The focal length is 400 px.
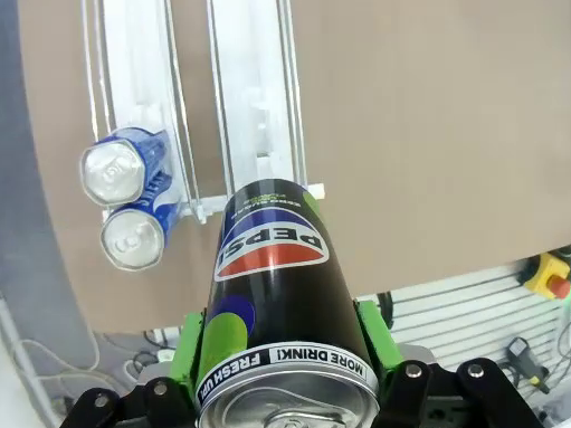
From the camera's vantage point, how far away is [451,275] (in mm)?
515

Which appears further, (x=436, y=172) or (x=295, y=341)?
(x=436, y=172)

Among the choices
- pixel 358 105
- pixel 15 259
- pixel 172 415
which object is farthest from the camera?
pixel 15 259

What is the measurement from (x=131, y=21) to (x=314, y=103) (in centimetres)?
21.5

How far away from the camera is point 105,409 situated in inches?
3.63

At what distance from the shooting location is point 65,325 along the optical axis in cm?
145.1

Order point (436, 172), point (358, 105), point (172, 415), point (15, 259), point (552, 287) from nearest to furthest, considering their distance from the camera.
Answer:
1. point (172, 415)
2. point (358, 105)
3. point (436, 172)
4. point (552, 287)
5. point (15, 259)

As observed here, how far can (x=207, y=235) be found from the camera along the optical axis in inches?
17.80

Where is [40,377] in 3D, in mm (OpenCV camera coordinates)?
(-1115, 749, 1508)

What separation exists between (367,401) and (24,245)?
1609 mm

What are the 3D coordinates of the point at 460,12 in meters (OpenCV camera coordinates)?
(0.212, -0.240, 0.413)

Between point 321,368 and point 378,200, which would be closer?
point 321,368

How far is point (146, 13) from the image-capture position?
0.367 metres

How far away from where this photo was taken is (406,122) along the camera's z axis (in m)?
0.444

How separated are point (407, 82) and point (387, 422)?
1.361 ft

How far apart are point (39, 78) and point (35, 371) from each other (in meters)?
1.662

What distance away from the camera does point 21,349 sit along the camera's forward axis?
1.444 metres

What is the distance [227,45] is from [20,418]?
6.094ft

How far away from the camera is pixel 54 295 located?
4.619 ft

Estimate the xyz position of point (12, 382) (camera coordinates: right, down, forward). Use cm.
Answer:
(-120.3, 75.0, 139.3)

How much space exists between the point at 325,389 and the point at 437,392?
0.102ft

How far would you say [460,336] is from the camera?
28.46 inches

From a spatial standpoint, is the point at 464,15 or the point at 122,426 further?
the point at 464,15
